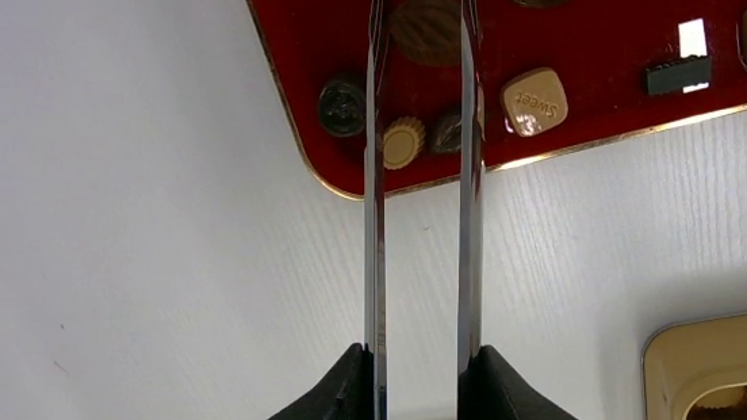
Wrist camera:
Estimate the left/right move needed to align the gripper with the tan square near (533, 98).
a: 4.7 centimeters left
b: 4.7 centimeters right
b: 4.7 centimeters right
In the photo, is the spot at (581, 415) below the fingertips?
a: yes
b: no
a: yes
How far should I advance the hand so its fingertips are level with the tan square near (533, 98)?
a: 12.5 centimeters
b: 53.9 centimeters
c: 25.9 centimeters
a: 12.5 centimeters
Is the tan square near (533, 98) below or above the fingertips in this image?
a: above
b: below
a: above
